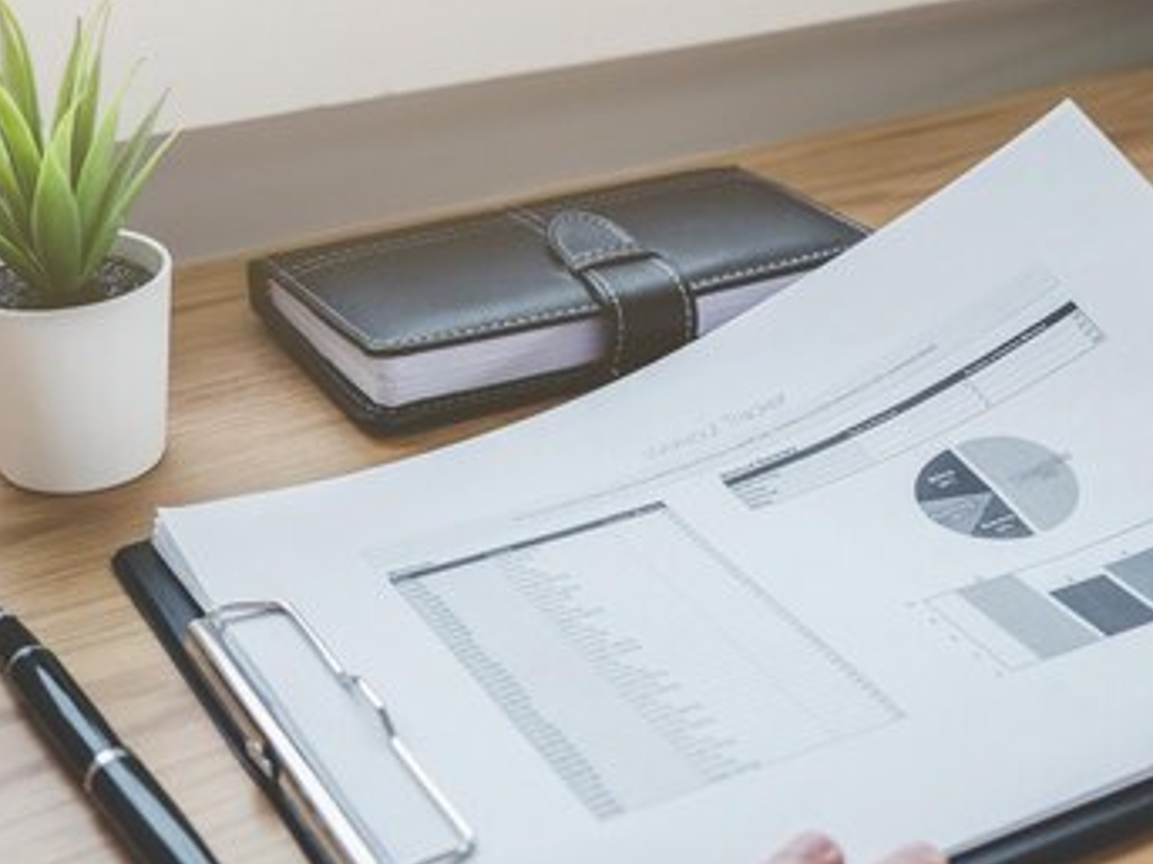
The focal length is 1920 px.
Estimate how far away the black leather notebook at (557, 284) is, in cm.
85.6
